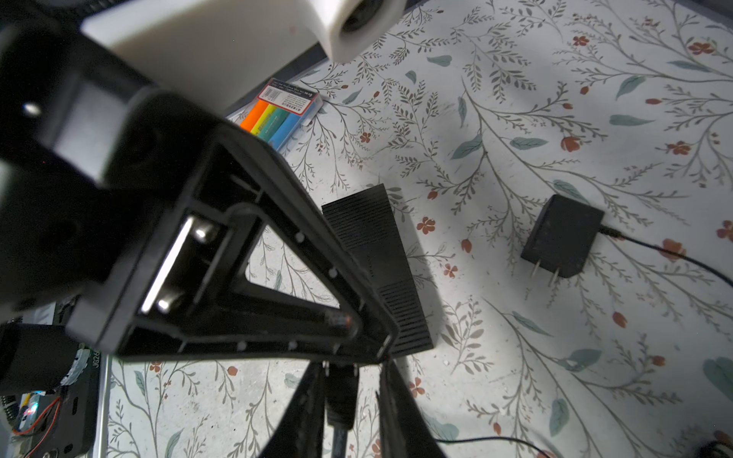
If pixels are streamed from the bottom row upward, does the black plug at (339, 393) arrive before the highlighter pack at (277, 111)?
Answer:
yes
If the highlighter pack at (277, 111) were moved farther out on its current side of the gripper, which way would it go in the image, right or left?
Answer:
left
